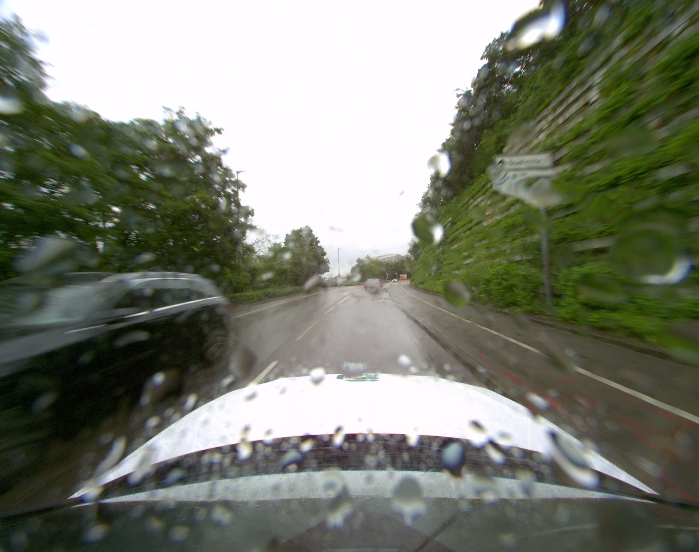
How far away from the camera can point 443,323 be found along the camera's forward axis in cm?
732

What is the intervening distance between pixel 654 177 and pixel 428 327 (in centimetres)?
568

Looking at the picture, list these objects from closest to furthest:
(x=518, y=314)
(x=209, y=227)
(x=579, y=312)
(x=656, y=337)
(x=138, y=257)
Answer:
(x=656, y=337) → (x=579, y=312) → (x=518, y=314) → (x=138, y=257) → (x=209, y=227)

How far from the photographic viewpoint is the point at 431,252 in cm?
2851

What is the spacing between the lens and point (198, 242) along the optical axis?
8925mm

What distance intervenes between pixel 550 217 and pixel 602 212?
2.27 meters

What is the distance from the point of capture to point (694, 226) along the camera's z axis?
4.70 m

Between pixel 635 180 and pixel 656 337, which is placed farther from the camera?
pixel 635 180

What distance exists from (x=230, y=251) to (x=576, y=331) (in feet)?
38.9

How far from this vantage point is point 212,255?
11.3 meters

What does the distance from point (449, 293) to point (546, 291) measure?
6397mm

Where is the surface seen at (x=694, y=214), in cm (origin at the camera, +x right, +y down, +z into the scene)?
(611, -106, 470)

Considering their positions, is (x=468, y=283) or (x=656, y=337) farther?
(x=468, y=283)

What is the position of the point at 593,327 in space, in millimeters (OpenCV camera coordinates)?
(4924, 1090, 5396)

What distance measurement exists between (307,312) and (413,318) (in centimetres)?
455

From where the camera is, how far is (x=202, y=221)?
10678mm

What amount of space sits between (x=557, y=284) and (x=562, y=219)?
264 cm

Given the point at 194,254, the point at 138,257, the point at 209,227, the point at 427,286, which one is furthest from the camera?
the point at 427,286

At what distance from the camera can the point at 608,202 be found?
21.1ft

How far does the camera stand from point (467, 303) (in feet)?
36.6

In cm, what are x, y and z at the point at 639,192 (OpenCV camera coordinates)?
(614, -173, 563)

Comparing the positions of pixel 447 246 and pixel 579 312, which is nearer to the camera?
pixel 579 312

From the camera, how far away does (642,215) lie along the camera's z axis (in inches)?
215
